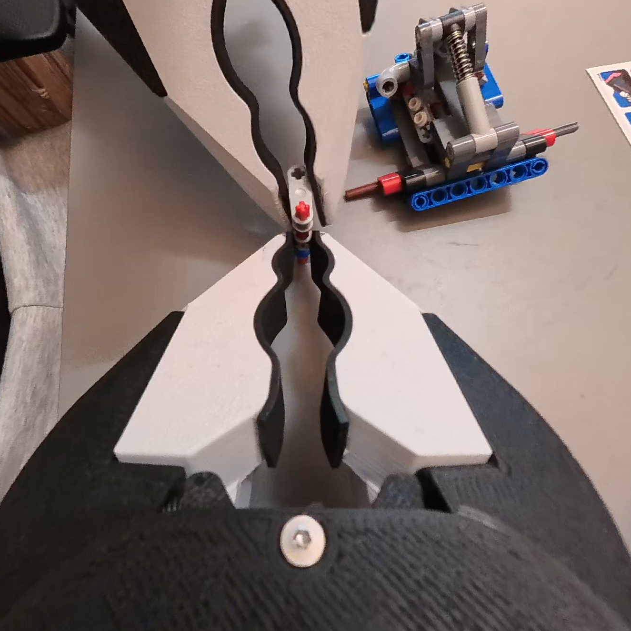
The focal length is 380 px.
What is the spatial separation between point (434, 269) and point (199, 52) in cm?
12.0

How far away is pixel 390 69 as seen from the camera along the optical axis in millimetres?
153

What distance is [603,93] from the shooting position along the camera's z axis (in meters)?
0.19

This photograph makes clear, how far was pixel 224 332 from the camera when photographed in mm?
89

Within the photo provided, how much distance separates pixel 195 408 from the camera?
7.3cm

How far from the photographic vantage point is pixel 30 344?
20.2cm

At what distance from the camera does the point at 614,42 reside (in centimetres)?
19.7

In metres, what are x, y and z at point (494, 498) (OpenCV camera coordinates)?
(0.027, 0.027, 0.063)

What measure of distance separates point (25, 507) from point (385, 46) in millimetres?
243

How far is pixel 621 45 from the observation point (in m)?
0.20

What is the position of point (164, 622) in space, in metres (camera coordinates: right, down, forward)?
(-0.017, 0.034, 0.046)

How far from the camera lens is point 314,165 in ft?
0.41

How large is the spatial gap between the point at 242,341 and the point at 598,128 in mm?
206

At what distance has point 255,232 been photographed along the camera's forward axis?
173 millimetres

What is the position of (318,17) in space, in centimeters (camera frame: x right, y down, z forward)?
(0.1, -8.4, 9.8)

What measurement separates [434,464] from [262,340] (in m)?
0.05
